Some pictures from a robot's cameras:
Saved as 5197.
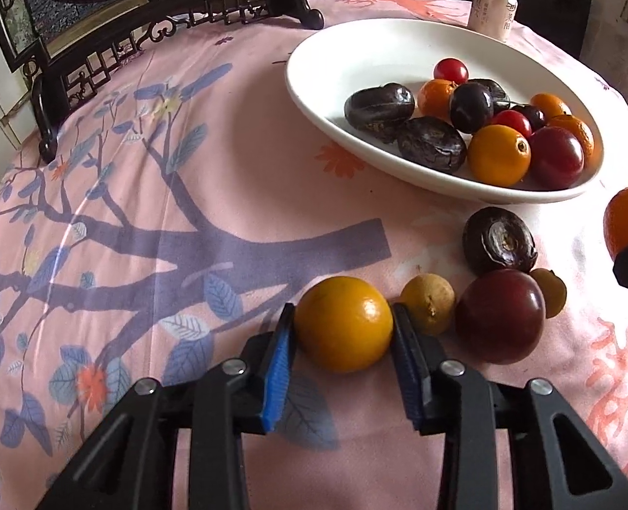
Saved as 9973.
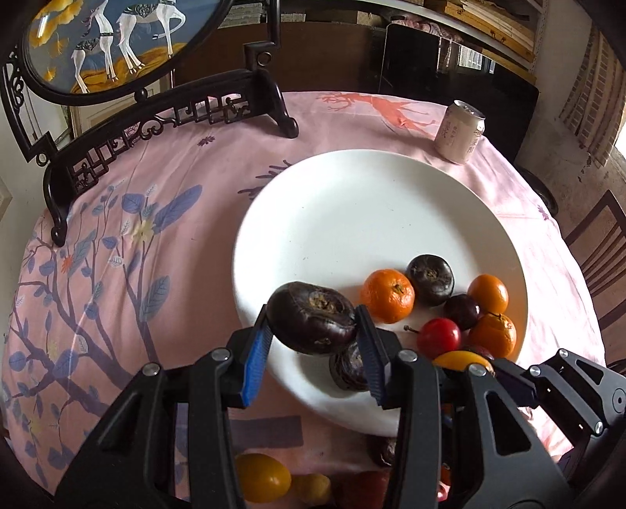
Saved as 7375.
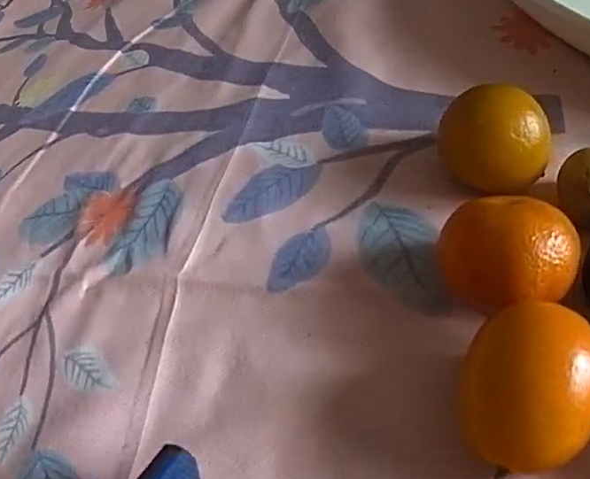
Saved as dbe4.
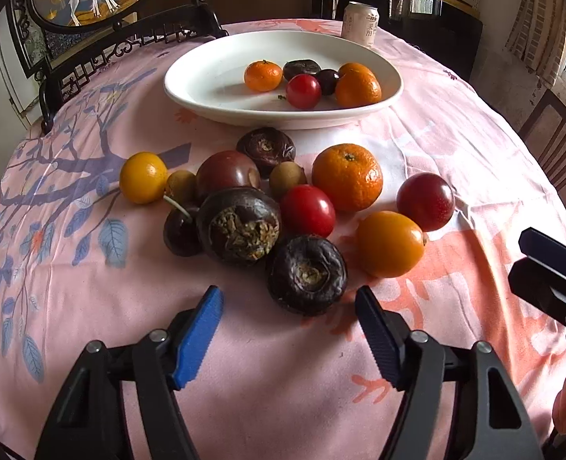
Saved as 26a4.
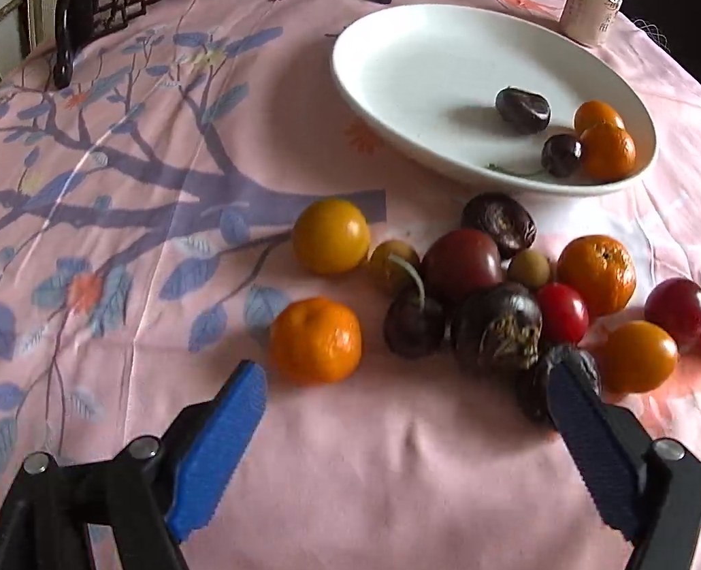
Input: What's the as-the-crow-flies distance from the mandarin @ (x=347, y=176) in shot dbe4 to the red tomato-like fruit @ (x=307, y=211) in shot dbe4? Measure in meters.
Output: 0.031 meters
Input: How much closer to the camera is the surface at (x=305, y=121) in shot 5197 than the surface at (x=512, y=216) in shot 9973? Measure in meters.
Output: 0.045 meters
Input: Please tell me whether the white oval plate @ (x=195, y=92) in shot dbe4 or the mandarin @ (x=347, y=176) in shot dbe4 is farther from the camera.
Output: the white oval plate
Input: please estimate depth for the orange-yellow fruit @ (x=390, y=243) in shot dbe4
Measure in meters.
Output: 0.107 meters
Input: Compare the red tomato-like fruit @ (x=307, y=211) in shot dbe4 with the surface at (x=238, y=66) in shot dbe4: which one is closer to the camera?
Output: the red tomato-like fruit @ (x=307, y=211) in shot dbe4
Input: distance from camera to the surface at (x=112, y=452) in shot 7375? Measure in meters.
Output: 0.139 meters
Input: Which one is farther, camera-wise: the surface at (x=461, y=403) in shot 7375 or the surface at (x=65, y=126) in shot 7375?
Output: the surface at (x=65, y=126) in shot 7375
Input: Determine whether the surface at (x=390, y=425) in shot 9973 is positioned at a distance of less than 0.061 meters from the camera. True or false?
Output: false
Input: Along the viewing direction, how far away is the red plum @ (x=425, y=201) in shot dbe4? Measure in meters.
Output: 0.122 meters
